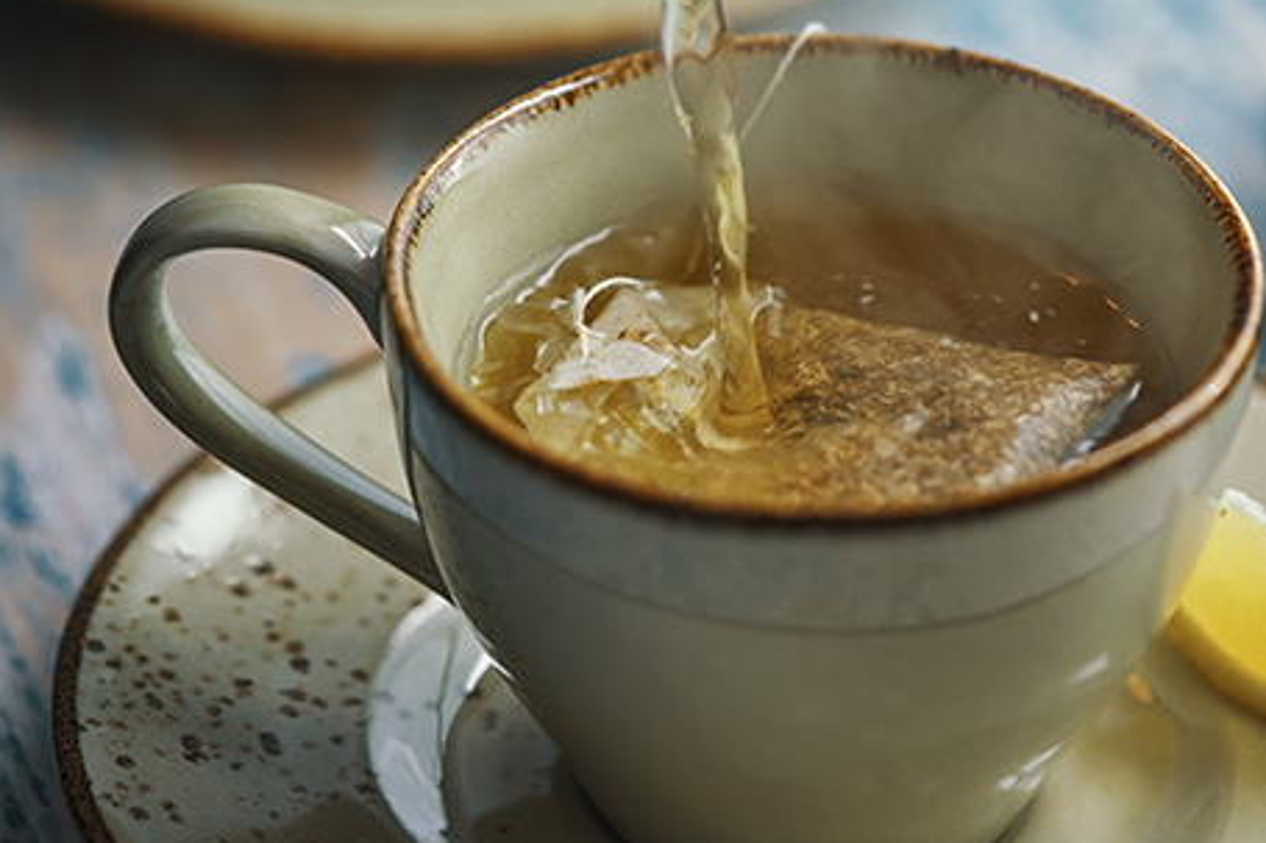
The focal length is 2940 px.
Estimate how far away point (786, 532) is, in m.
0.25
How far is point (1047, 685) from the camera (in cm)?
26.8
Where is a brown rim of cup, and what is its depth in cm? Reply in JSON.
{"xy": [738, 510], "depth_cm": 25.2}
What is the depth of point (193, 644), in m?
0.30
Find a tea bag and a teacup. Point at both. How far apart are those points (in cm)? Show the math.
Tea bag: pixel (822, 399), depth ≈ 29.2 cm
Teacup: pixel (730, 605), depth ≈ 25.7 cm
Offset in the image plane ≈ 1.8 cm
Depth offset = 29.2 - 25.7 = 3.5 cm
Total distance = sqrt(offset in the image plane^2 + depth offset^2) = sqrt(1.8^2 + 3.5^2) = 3.9 cm
